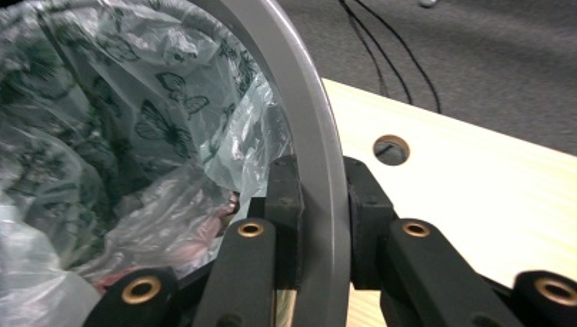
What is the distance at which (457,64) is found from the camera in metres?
1.293

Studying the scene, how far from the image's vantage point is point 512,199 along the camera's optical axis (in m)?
0.379

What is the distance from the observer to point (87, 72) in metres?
0.223

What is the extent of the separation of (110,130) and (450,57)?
4.636ft

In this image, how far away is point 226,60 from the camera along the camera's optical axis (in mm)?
173

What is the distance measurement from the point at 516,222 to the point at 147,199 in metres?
0.404

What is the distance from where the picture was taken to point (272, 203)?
7.6cm

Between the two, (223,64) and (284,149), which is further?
(223,64)

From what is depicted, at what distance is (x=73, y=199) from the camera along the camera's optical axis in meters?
0.222

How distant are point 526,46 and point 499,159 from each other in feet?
4.152

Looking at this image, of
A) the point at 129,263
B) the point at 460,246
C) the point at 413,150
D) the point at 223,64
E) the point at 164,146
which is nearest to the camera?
the point at 223,64

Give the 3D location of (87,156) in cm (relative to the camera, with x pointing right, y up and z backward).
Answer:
(-16.0, 0.6, -24.6)

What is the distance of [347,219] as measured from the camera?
0.082 metres

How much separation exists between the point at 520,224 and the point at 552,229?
3.3 centimetres

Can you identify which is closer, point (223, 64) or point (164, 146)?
point (223, 64)

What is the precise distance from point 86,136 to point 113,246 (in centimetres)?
9.1

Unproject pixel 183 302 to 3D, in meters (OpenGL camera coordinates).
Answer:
(-0.021, -0.028, -0.063)

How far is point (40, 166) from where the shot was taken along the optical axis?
211 millimetres

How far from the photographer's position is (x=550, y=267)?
0.340 m

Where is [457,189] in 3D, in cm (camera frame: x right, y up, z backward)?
(21.4, -3.2, -39.1)

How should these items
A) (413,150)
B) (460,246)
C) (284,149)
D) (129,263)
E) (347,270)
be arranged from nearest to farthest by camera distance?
(347,270) < (284,149) < (129,263) < (460,246) < (413,150)

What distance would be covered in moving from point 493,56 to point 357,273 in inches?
61.42

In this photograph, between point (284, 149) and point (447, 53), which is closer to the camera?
point (284, 149)
